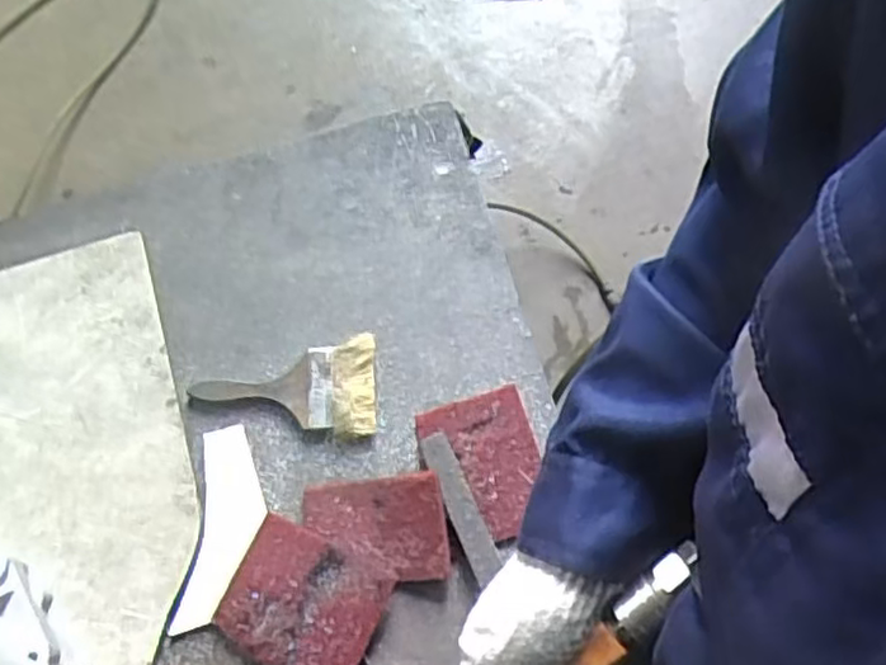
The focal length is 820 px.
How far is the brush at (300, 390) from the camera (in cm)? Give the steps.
Opposite edges: (187, 397), (375, 341)
Real size across the line of sight ≈ 21.6 cm
Apparent size = √((375 - 187)² + (397 - 341)²) = 196 px
Depth = focal length × real size / apparent size = 820 × 21.6 / 196 = 90.4 cm
